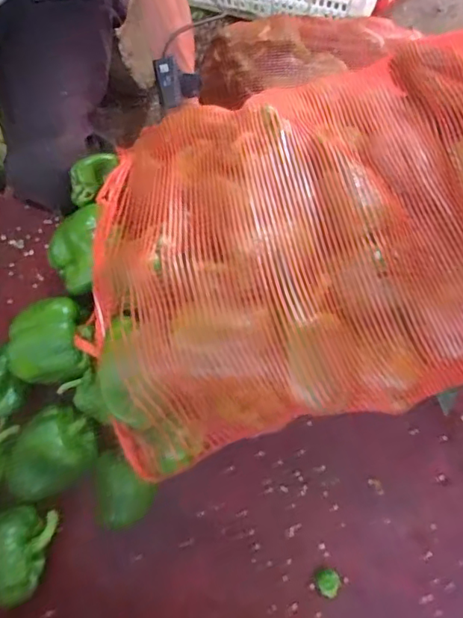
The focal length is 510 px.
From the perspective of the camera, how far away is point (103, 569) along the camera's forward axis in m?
0.715

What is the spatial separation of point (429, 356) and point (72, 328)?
0.403 m

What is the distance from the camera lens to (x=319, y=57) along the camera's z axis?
0.872 metres

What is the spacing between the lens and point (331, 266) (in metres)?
0.510

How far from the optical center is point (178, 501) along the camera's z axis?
71.5cm

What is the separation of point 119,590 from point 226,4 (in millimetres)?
1065

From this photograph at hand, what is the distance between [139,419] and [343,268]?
0.240 meters

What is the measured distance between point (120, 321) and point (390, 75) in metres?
0.464

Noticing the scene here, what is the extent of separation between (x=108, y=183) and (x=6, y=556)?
418 millimetres

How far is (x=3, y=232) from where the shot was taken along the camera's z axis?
0.729m

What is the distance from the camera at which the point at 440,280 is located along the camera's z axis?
19.78 inches

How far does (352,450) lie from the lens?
2.345 ft

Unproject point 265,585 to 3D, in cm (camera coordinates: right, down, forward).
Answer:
(4.0, 29.5, 71.4)

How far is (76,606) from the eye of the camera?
72.4 cm

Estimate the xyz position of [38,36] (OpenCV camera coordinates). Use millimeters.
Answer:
(-310, -435, 730)

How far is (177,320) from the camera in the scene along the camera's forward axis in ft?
1.670

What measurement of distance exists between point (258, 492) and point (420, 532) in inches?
7.75

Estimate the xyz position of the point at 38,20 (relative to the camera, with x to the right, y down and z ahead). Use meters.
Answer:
(-0.302, -0.448, 0.703)
